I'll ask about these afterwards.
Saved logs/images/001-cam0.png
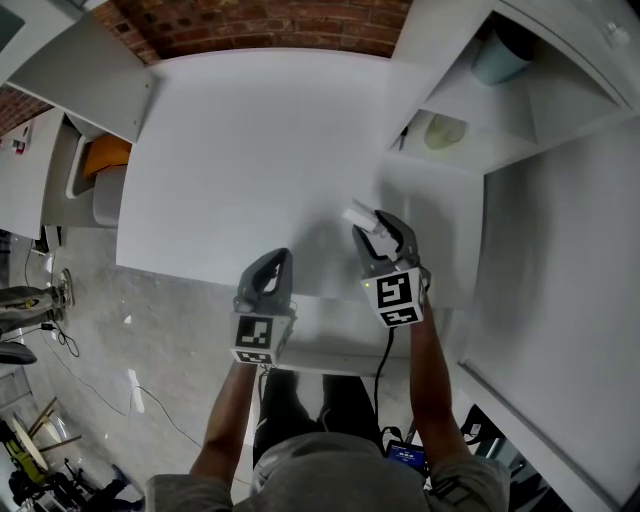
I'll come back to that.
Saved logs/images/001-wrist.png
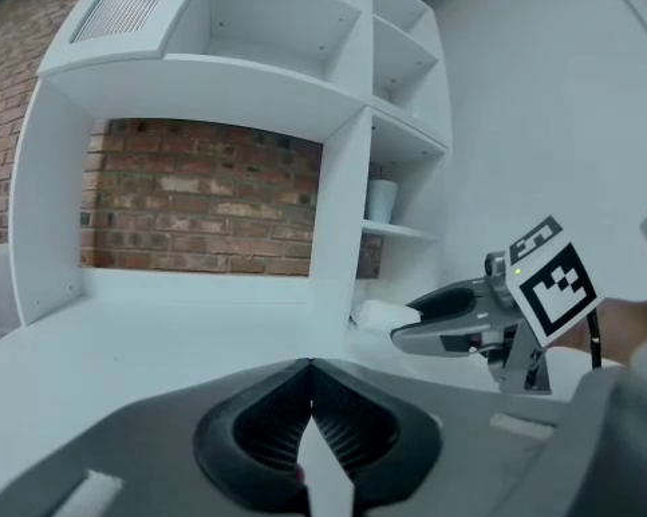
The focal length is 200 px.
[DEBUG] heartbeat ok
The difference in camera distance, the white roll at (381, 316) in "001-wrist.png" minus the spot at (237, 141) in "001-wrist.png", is -339 mm.
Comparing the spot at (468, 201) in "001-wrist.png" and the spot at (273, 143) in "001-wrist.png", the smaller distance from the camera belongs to the spot at (273, 143) in "001-wrist.png".
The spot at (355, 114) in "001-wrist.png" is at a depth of 404 mm.
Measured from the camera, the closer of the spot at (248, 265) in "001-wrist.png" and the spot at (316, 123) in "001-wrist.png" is the spot at (316, 123) in "001-wrist.png".
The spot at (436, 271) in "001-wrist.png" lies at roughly 522 mm from the camera.
